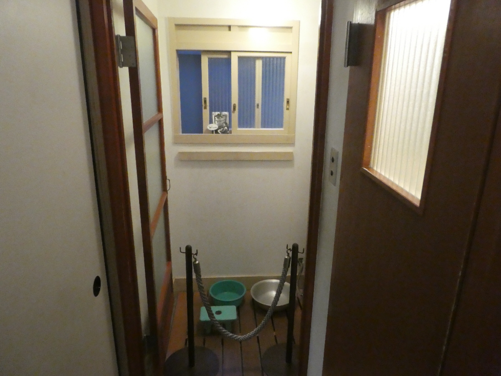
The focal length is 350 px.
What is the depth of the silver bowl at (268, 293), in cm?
244.7
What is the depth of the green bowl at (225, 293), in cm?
246.9
